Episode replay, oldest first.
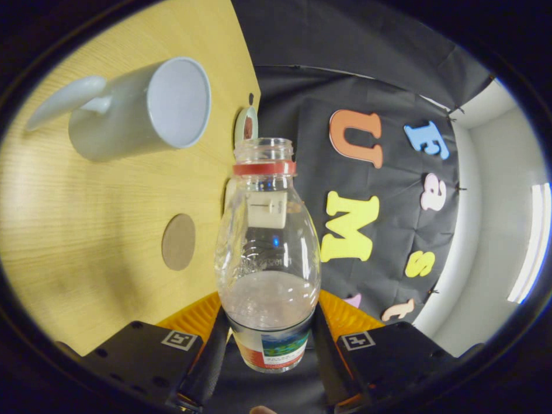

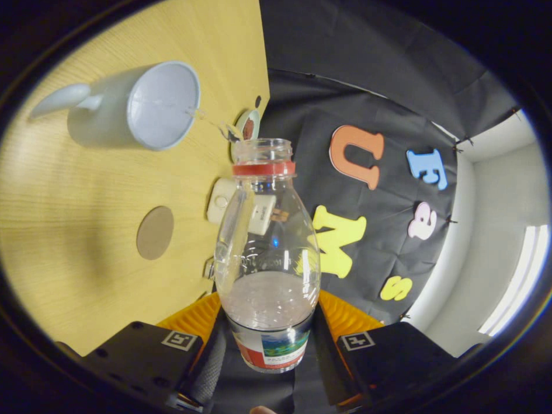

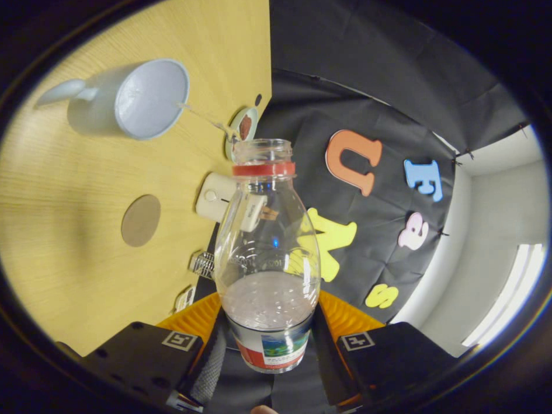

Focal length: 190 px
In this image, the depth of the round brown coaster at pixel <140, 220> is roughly 13 inches.
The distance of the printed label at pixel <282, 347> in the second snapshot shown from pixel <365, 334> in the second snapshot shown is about 2 inches.
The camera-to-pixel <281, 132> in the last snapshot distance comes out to 33 inches.
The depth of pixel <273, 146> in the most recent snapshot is 4 inches.
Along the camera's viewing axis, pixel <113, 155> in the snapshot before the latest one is 7 inches out.
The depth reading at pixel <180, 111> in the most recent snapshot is 5 inches.
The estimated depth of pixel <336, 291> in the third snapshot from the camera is 35 inches.
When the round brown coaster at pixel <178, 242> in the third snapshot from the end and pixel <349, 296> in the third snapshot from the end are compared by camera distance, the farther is pixel <349, 296> in the third snapshot from the end.
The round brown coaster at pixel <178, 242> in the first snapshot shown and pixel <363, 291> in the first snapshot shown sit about 39 inches from each other.
